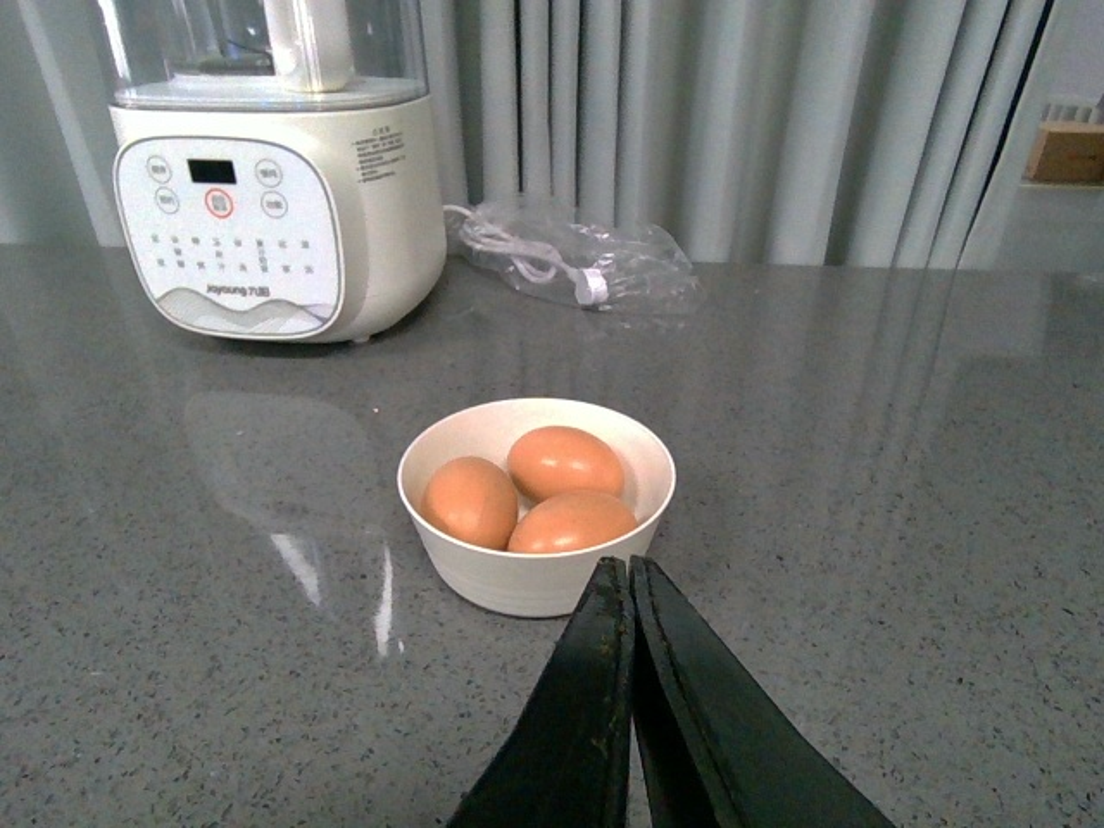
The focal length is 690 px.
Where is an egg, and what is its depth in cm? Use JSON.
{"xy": [570, 521], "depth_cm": 26.9}
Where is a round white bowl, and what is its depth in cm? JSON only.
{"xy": [504, 582], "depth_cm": 26.1}
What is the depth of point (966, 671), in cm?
26.2
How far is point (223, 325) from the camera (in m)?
0.472
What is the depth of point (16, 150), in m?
0.718
